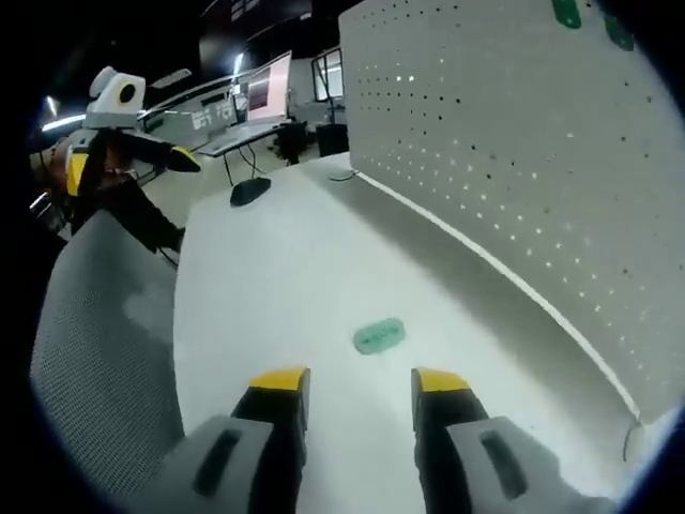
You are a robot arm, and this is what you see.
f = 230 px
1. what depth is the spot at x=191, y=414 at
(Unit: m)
~0.128 meters
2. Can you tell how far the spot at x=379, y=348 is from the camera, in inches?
~7.2 inches
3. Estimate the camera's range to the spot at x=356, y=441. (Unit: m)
~0.126 meters
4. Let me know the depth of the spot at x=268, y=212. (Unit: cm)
~37.2 centimeters
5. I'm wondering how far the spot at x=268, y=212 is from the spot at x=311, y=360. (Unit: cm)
~28.4 centimeters
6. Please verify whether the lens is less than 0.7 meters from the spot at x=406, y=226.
yes
